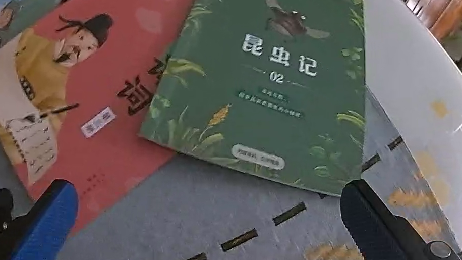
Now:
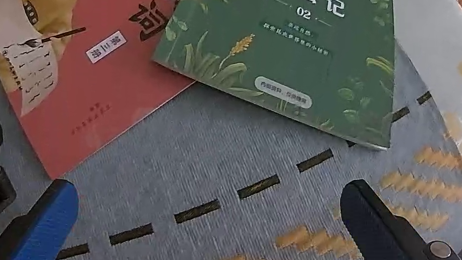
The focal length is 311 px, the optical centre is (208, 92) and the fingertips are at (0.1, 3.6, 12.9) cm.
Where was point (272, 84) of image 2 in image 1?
[247, 150]
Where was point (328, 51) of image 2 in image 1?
[300, 113]
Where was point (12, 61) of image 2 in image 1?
[15, 135]
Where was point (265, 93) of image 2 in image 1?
[241, 160]
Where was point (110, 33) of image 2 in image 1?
[101, 109]
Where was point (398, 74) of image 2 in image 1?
[369, 125]
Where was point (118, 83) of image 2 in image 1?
[111, 156]
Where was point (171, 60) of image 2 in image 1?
[157, 136]
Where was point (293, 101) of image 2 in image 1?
[267, 164]
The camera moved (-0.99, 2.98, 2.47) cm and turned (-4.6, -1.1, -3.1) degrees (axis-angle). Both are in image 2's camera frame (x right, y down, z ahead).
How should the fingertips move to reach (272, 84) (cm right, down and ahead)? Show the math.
Match in image 1: (247, 150)
Lens distortion: small
With the camera's turn undone = (247, 150) rotated by (4.6, 1.1, 3.1) degrees = (250, 127)
Shift in y = 127 - 84 = 43 px
Pixels from centre = 127 - 92 = 35 px
Depth = (focal length * move down - pixels from centre * move ahead) / shift = (311 * 2.98 - 35 * 2.47) / 43 = (926.78 - 86.45) / 43 = 840.33 / 43 = 19.5 cm
Right of the camera = (x - centre x) * depth / focal length = (272 - 208) * 19.5 / 311 = 4.0 cm
Down from the camera = (y - centre y) * depth / focal length = (84 - 92) * 19.5 / 311 = -0.5 cm
Offset = (right, down, depth) - fingertips = (4.0, -0.5, 19.5) - (0.1, 3.6, 12.9) = (3.9, -4.1, 6.6) cm
If I closed now, would that point be between the fingertips? no
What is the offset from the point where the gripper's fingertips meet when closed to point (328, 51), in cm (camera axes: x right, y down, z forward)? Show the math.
Match in image 1: (300, 113)
Lens distortion: too large to triangulate
Estimated depth ≈ 20.4 cm
Right of the camera ≈ 8.4 cm
Down from the camera ≈ -2.9 cm
Offset = (right, down, depth) - fingertips = (8.4, -2.9, 20.4) - (0.1, 3.6, 12.9) = (8.3, -6.5, 7.5) cm
If I closed now, would that point be between the fingertips? no
